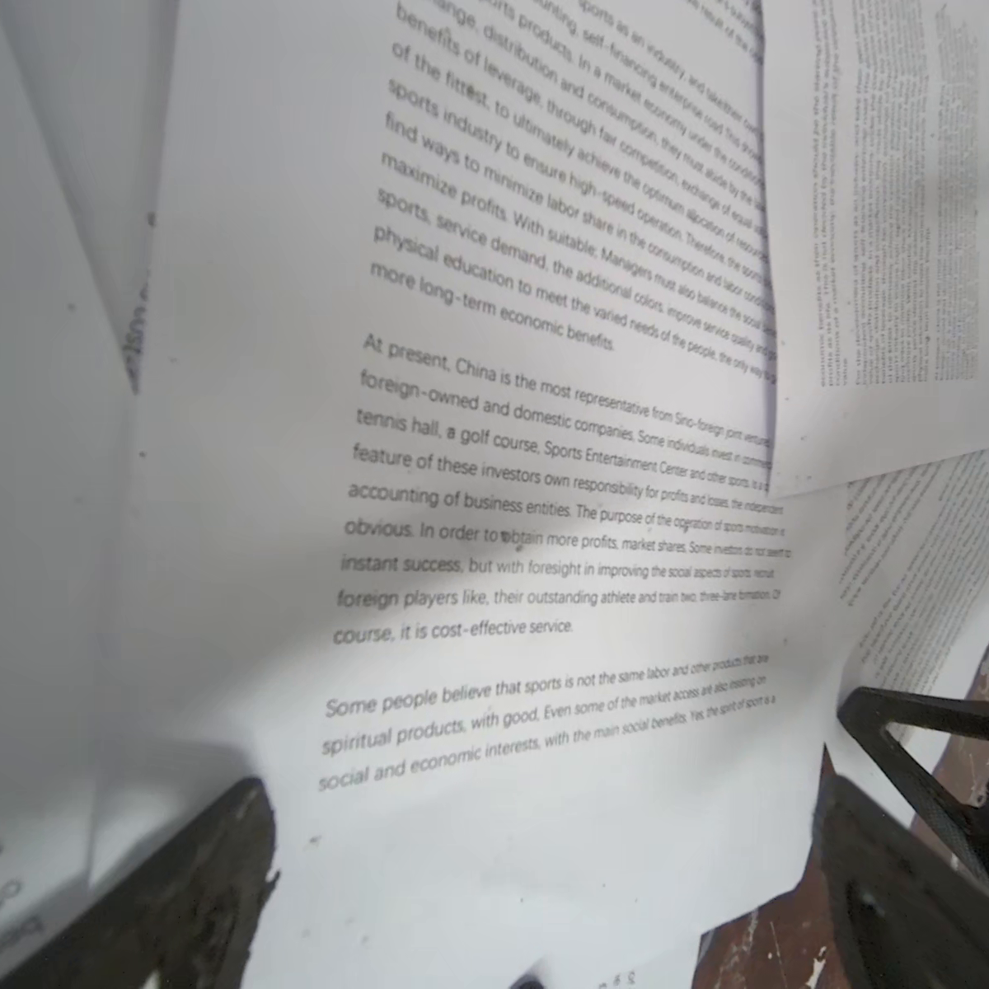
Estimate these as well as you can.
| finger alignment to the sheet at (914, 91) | 15 cm right, 12 cm up |
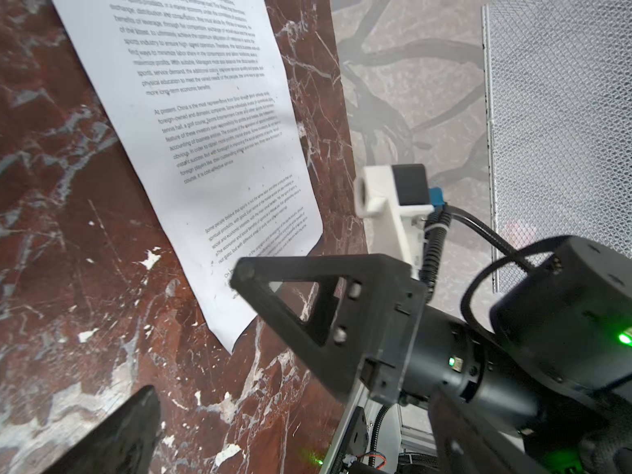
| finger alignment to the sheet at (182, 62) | 8 cm left, 11 cm up |
